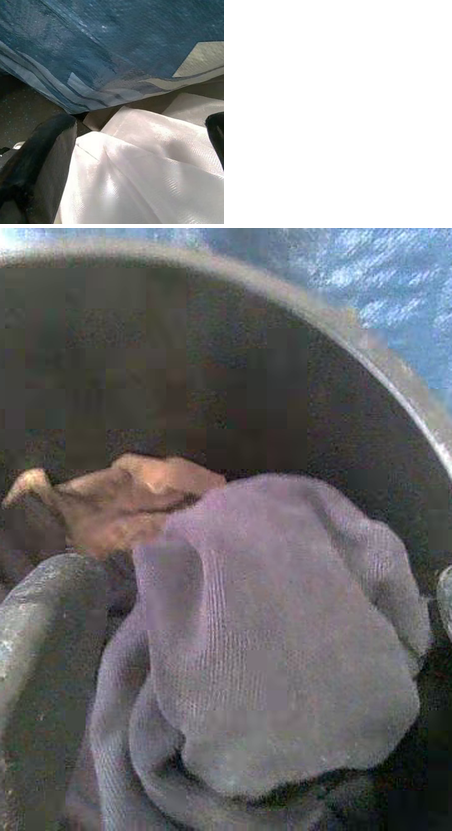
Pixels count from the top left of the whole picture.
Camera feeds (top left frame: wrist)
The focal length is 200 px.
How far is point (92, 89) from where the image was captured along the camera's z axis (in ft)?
0.852

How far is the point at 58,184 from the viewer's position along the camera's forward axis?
7.7 centimetres

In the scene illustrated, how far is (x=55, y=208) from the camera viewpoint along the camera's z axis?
3.08 inches

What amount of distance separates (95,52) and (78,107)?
202 mm

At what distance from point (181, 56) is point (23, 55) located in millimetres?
202

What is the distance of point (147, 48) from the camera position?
0.513 feet

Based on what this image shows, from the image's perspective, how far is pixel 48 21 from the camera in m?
0.172

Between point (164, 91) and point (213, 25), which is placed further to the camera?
point (164, 91)

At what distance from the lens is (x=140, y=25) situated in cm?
13.9

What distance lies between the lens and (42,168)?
6.2 cm

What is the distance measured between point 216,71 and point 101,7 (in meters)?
0.106

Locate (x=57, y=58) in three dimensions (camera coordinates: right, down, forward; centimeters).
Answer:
(-6.0, -5.9, 21.8)

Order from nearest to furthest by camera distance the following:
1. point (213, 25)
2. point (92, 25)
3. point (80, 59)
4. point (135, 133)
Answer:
point (213, 25) < point (92, 25) < point (80, 59) < point (135, 133)

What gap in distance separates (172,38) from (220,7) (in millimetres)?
36

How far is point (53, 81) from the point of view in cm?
28.4

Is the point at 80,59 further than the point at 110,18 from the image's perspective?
Yes

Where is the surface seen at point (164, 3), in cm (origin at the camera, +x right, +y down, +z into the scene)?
(3.2, -6.7, 12.0)

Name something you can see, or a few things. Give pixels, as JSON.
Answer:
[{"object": "white sheet", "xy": [154, 178]}]
